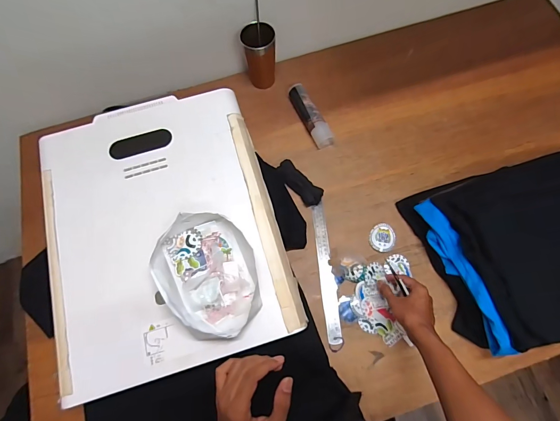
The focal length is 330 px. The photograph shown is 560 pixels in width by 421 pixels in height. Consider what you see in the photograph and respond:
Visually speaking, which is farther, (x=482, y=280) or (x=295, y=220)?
(x=295, y=220)

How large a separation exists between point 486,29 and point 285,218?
778 millimetres

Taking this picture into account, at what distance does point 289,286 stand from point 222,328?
13.2cm

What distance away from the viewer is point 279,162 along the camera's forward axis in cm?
79.6

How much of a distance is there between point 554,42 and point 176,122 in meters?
1.005

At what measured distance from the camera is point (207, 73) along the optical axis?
0.974 meters

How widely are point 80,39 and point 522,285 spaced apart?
1346mm

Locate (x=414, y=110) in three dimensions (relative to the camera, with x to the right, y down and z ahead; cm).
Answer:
(35.0, -25.9, 84.9)

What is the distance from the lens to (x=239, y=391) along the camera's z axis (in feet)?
1.314

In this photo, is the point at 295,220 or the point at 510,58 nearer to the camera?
the point at 295,220

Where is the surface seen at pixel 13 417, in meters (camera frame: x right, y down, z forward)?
(-0.691, 0.537, 0.849)

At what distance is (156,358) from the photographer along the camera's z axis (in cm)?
52.0

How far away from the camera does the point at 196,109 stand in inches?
26.40

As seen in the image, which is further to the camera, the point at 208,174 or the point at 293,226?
the point at 293,226

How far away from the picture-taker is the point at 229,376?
44.1cm

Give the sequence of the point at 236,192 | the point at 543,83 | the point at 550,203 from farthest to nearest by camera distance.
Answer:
the point at 543,83 > the point at 550,203 > the point at 236,192

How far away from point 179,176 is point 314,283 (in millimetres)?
363

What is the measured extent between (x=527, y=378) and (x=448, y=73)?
4.131 ft

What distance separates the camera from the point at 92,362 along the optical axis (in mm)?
522

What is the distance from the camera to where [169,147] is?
650 mm

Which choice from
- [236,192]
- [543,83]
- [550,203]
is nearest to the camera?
[236,192]

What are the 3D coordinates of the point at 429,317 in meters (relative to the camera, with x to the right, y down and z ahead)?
(0.271, 0.194, 0.586)

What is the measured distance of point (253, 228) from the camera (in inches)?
23.12
